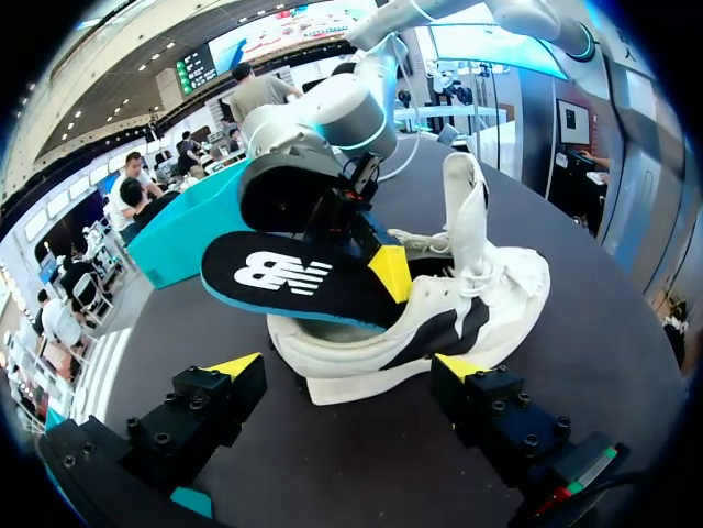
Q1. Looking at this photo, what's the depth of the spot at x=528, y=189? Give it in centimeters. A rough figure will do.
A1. 39 centimeters

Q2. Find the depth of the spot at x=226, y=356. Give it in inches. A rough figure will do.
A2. 10 inches

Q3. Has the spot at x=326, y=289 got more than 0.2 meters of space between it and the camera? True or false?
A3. false

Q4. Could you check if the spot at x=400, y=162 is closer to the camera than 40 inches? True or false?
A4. true

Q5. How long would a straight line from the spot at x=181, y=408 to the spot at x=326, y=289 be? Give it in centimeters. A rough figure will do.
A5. 10 centimeters

